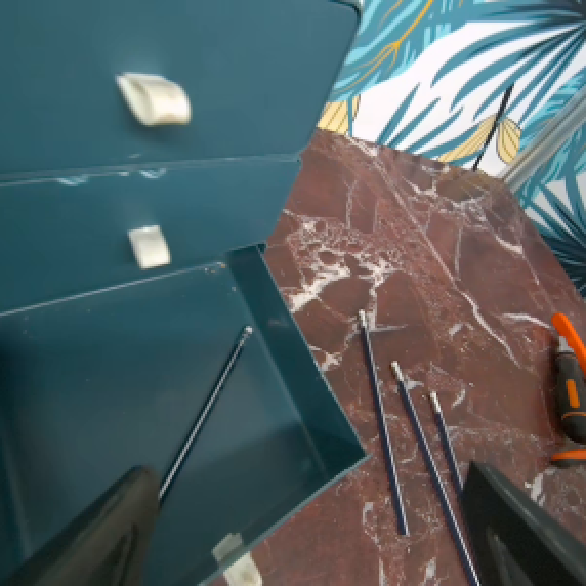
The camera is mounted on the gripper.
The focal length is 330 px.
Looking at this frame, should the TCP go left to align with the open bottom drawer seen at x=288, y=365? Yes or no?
yes
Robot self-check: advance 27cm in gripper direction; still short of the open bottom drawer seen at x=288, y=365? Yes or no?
no
